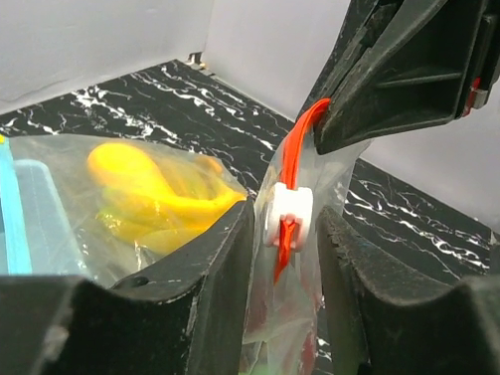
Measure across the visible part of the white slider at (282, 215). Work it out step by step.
Real size ≈ 1.6 cm
Edges: (266, 212), (310, 221)
Size in pixels = √((310 - 266)² + (221 - 212)²) = 45 px
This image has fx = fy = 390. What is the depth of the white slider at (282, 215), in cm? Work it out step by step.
Distance = focal length × real size / size in pixels = 390 × 1.6 / 45 = 13.9 cm
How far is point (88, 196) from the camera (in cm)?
37.7
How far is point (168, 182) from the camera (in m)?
0.45
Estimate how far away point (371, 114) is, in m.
0.17
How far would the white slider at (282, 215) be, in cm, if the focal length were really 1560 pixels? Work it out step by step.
Distance = focal length × real size / size in pixels = 1560 × 1.6 / 45 = 55.5 cm
